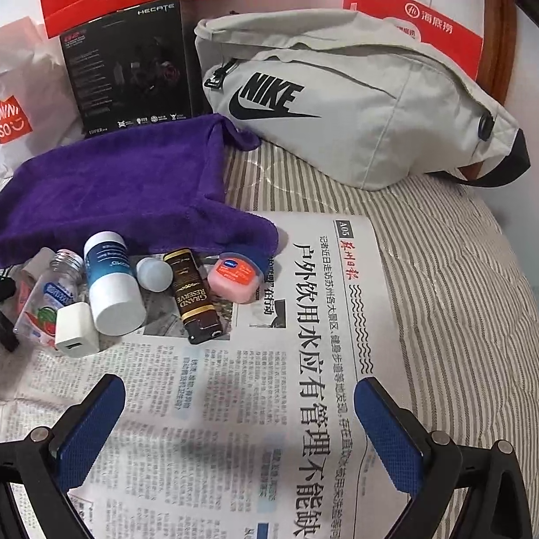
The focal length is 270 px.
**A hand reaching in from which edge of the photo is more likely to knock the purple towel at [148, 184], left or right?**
Left

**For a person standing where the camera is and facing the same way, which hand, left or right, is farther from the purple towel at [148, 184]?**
Right

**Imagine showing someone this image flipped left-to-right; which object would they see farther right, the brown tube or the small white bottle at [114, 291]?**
The small white bottle

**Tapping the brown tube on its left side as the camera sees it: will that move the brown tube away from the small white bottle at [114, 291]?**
Yes

